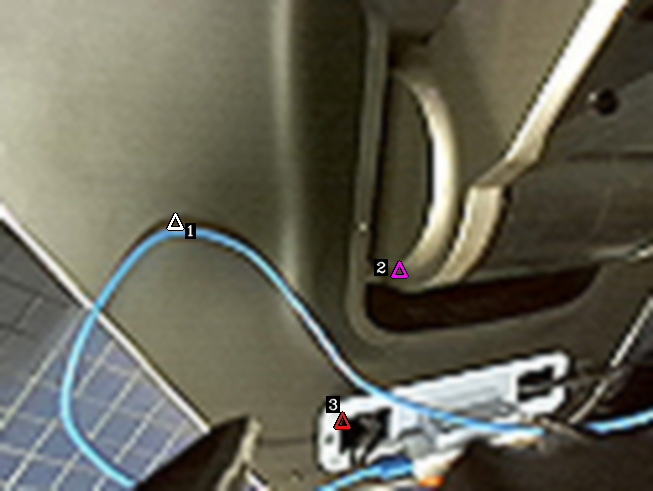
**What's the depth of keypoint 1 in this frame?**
roughly 24.7 cm

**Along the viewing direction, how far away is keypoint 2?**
roughly 24.7 cm

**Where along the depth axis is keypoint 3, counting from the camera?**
roughly 31.8 cm

